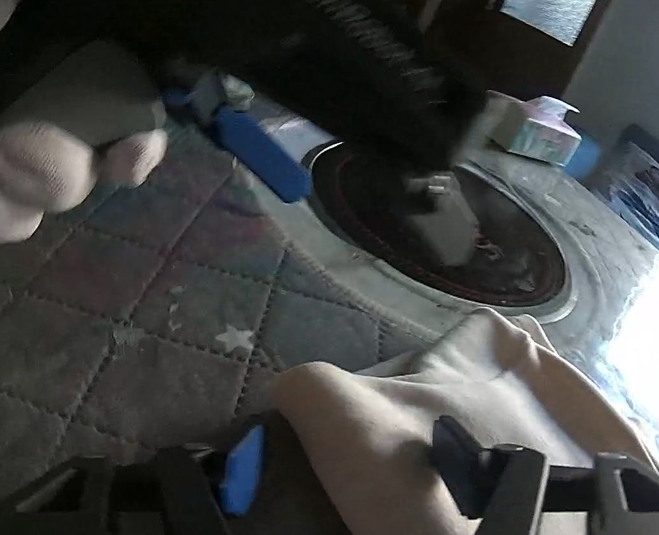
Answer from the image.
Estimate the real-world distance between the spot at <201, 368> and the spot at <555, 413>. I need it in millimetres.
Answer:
163
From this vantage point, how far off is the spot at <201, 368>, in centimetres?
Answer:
18.1
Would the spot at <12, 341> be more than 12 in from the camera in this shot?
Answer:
no
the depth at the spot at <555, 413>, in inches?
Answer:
7.9
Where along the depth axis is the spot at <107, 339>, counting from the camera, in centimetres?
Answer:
17.7
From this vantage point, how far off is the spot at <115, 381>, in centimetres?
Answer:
16.3
